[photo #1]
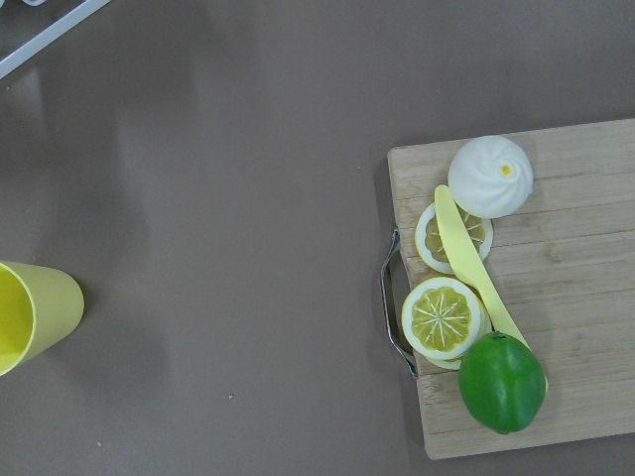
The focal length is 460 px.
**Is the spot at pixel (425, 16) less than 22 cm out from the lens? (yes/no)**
no

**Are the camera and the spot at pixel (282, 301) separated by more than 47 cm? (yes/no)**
no

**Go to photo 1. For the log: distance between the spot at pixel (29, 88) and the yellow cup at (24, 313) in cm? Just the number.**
18.4

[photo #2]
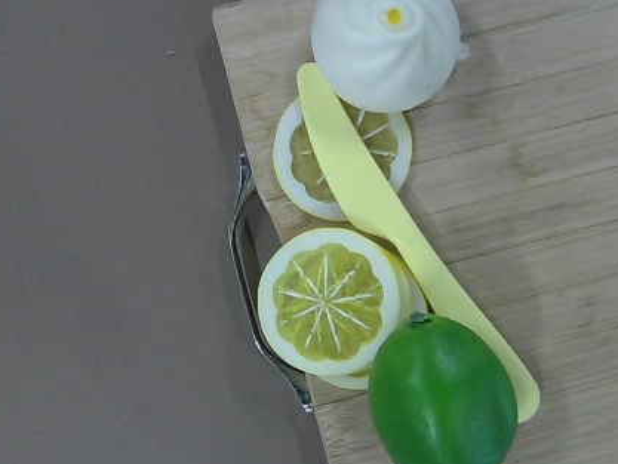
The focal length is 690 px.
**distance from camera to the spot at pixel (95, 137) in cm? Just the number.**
31.5

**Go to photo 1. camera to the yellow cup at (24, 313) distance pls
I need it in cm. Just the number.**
37.0

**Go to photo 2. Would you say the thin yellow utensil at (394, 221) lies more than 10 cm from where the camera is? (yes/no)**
yes

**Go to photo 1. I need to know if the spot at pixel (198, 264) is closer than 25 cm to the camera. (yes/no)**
no

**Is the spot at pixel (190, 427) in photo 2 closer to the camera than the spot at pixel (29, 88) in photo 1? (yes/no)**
yes

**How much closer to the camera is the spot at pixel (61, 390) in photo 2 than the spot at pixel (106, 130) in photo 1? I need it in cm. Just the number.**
5.7

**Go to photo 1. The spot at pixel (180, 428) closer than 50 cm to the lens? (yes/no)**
yes

